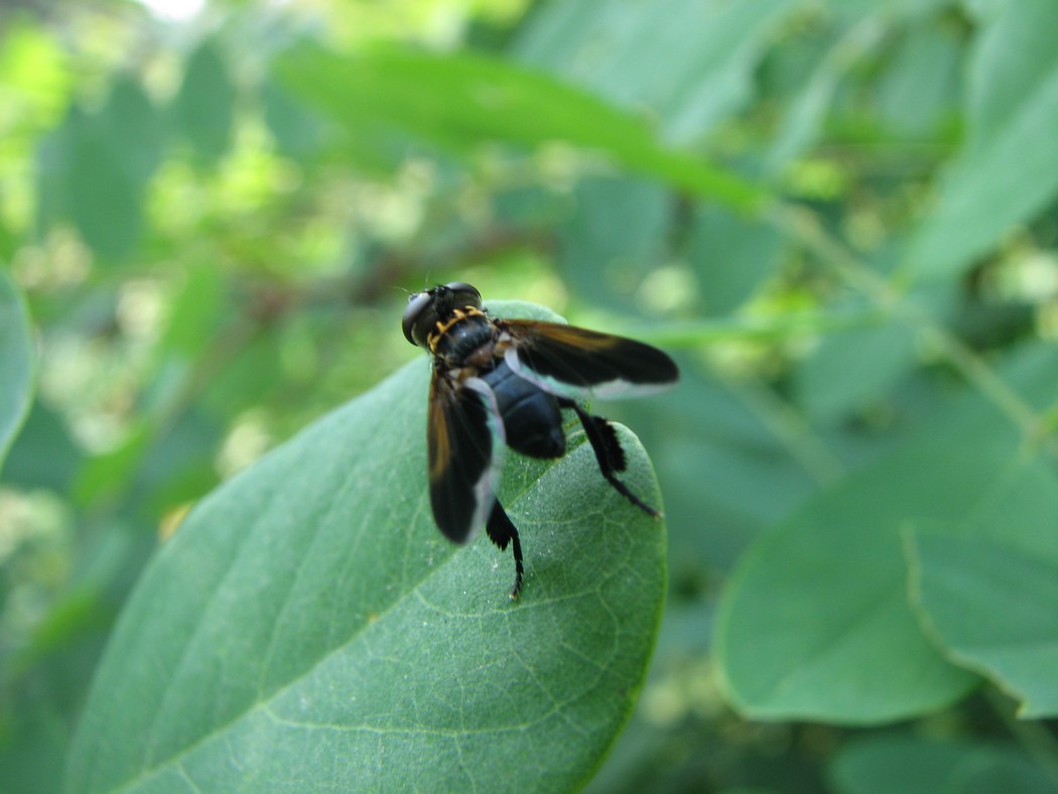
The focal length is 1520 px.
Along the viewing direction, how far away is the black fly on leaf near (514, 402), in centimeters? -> 6.0 centimeters
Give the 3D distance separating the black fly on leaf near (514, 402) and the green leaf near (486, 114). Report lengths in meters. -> 0.040 meters
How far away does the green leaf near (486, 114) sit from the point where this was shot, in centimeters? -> 9.6 centimeters
